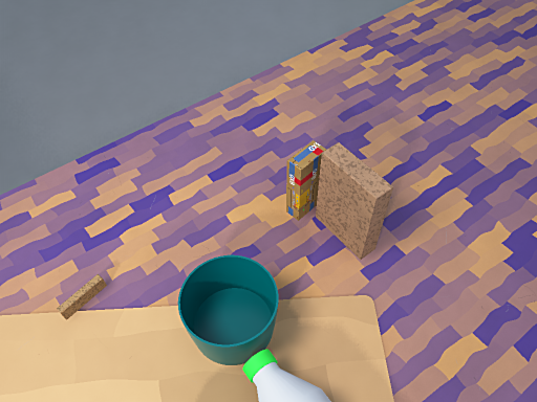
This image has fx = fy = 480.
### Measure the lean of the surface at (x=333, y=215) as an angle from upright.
0 deg

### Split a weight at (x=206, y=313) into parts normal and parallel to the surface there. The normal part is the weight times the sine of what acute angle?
90 deg

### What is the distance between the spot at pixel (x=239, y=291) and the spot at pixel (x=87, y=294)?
16.1 centimeters

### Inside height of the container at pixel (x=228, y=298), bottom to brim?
5.7 centimeters

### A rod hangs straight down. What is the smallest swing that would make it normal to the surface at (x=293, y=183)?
90 deg

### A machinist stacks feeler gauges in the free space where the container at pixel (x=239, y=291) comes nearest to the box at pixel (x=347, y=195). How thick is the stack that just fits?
11.2 centimeters

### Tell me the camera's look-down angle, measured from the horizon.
52 deg

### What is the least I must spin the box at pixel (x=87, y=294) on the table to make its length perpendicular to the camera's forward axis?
49 deg

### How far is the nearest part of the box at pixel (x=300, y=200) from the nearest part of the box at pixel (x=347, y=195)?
1.0 centimeters

